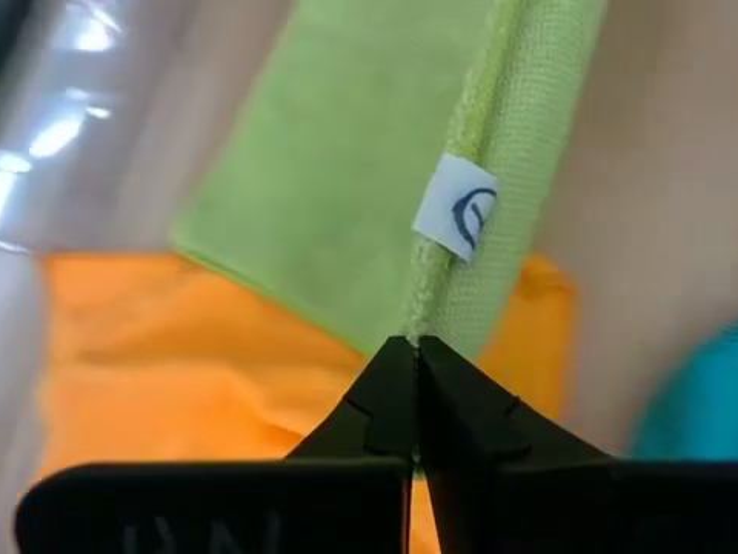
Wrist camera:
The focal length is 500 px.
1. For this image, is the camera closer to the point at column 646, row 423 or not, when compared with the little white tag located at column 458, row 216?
no
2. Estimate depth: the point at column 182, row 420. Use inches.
9.6
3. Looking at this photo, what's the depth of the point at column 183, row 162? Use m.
0.297
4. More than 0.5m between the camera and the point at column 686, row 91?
no
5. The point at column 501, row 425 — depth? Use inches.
2.6
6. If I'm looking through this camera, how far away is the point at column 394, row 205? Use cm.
24.5
